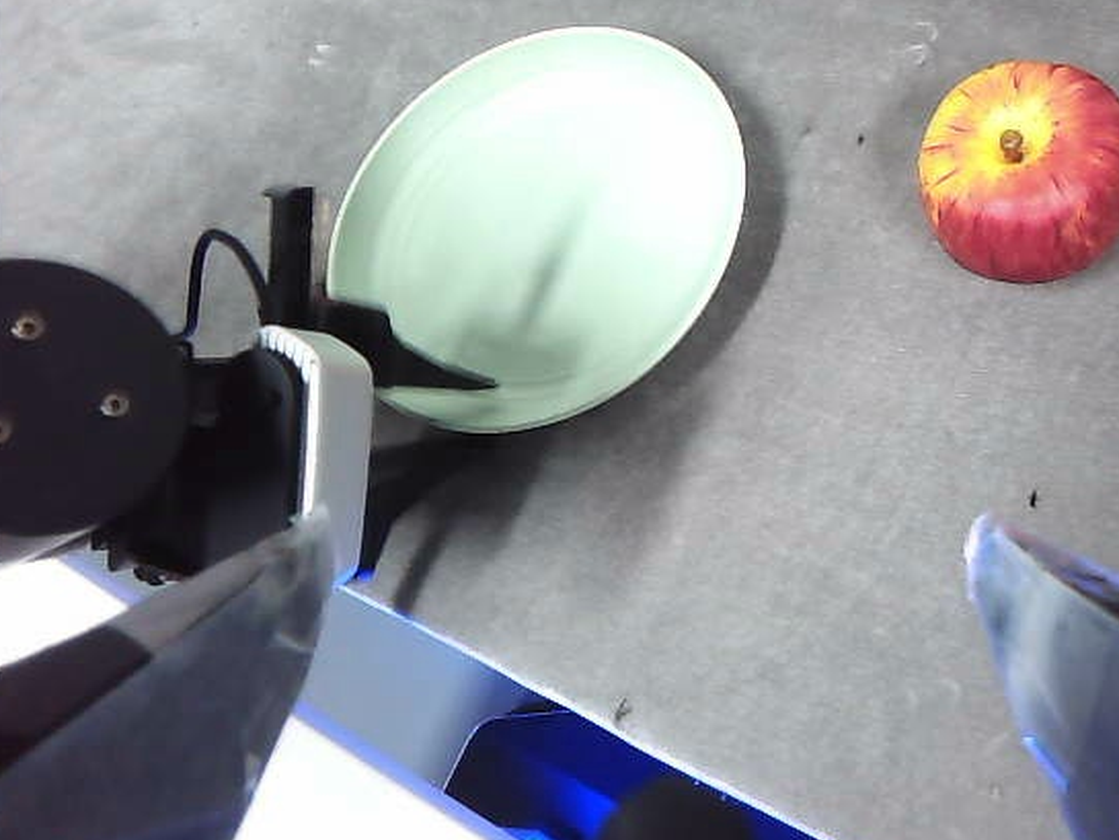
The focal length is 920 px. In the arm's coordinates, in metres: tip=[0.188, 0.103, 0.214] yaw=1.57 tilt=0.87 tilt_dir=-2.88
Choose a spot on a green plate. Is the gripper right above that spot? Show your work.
Green plate: at (582, 185)
Where the gripper would land: (834, 707)
Offset right in the image ≈ -0.099 m
Offset up in the image ≈ 0.231 m
Image right, in the arm's axes = (cos(yaw), sin(yaw)) = (cos(1.57), sin(1.57)) = (0.001, 1.000)
Image up, in the arm's axes = (-sin(yaw), cos(yaw)) = (-1.000, 0.001)
Move = offset right × image right + offset up × image up = -0.099 × (0.001, 1.000) + 0.231 × (-1.000, 0.001) = (-0.231, -0.099) m
Goal = tip + move = (0.188, 0.103) + (-0.231, -0.099) = (-0.043, 0.004) m
Distance to move = √((-0.231)² + (-0.099)²) = 0.251 m
Lined up (within 0.02 m)? 0.251 ≥ 0.02, so no
